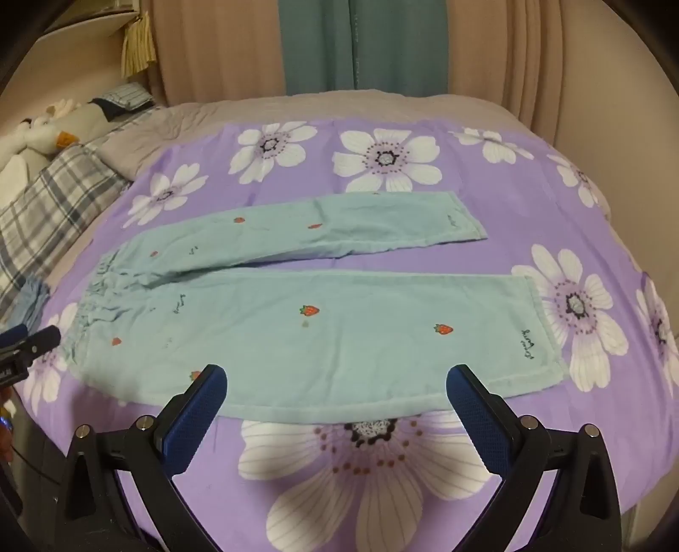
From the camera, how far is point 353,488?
around 16.6 cm
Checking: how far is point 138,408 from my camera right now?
around 20.6 cm
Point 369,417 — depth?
around 20.6 cm
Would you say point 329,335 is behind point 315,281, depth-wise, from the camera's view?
no
